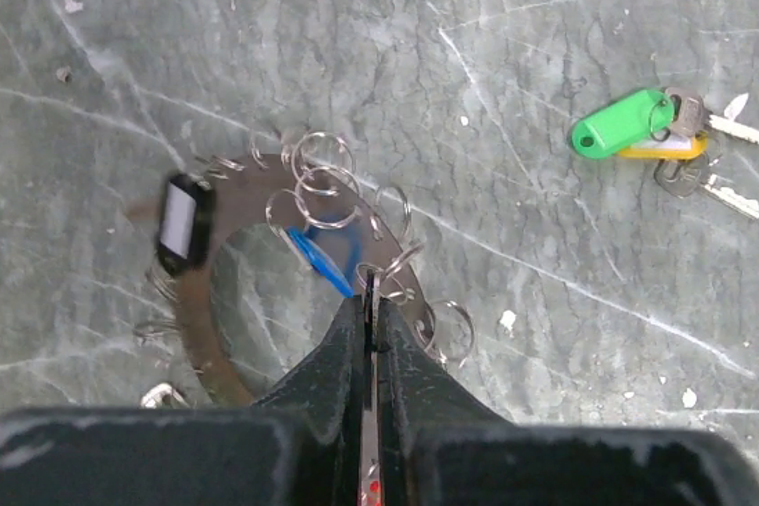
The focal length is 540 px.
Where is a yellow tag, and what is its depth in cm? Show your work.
Pixel: (675, 146)
Opposite edges: (630, 146), (705, 146)
Size in pixels = 705 - 630 = 75 px
Real size: about 3.6 cm
Distance = focal length * real size / size in pixels = 540 * 3.6 / 75 = 25.9 cm
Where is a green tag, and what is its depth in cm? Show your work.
Pixel: (619, 125)
Opposite edges: (575, 148), (671, 99)
Size in pixels = sqrt((671 - 575)^2 + (148 - 99)^2) = 108 px
Real size: about 5.0 cm
Distance = focal length * real size / size in pixels = 540 * 5.0 / 108 = 25.0 cm
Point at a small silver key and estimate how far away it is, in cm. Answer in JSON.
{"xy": [680, 179], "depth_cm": 25.9}
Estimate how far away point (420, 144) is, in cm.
26.4
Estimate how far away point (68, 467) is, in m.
0.032
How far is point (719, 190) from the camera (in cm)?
25.9
